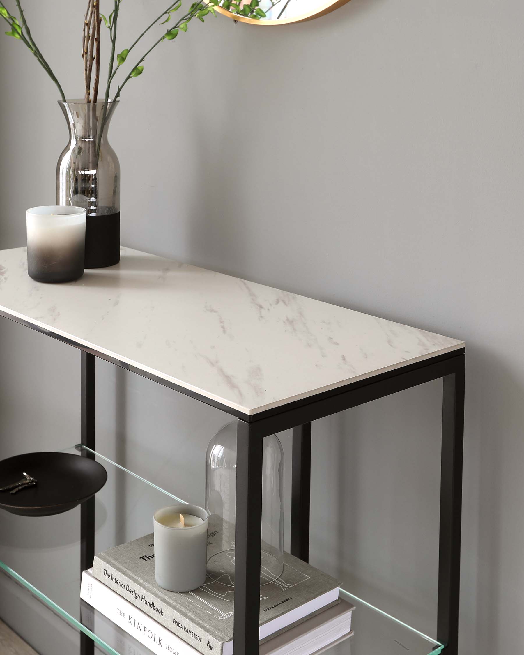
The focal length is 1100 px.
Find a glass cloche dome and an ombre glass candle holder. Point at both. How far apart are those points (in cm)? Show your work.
Glass cloche dome: at (228, 501), depth: about 147.2 cm
Ombre glass candle holder: at (56, 243), depth: about 146.0 cm
Difference in the image plane: about 41.3 cm
Depth difference = 147.2 - 146.0 = 1.2 cm
Straight-line distance = sqrt(difference in the image plane^2 + depth difference^2) = sqrt(41.3^2 + 1.2^2) = 41.3 cm
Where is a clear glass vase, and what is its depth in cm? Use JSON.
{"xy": [92, 179], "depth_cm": 154.5}
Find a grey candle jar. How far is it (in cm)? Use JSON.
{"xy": [180, 549], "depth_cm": 134.1}
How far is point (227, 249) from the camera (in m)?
1.634
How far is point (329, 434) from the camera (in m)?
1.540
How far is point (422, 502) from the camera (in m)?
1.434
